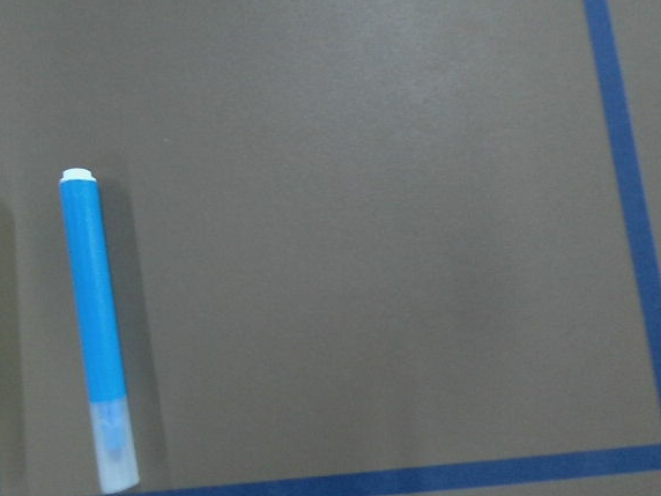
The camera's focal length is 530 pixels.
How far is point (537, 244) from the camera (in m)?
0.206
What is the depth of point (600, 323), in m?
0.202
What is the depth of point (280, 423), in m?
0.207
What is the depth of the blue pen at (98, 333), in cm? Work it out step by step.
Real size ≈ 12.7 cm
Edge pixels: (75, 169), (120, 490)
Size in the image = √((120 − 75)² + (490 − 169)²) = 324 px
Distance = focal length × real size / size in the image = 530 × 12.7 / 324 = 20.8 cm
